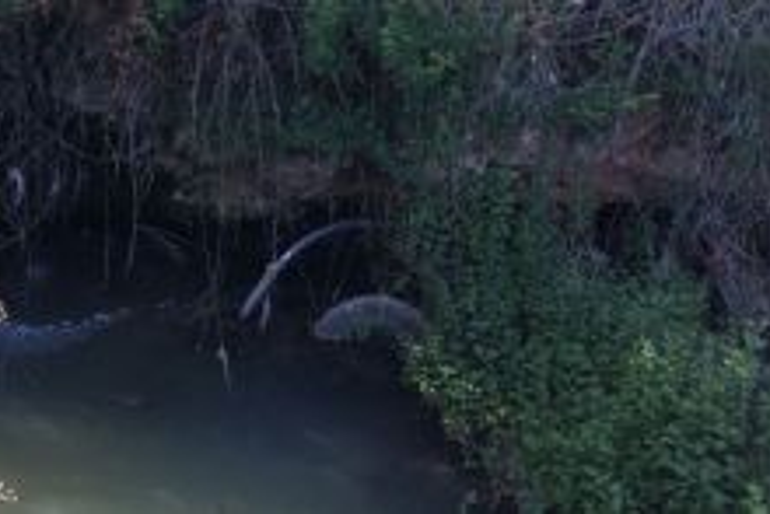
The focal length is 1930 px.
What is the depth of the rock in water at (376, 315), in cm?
707.0
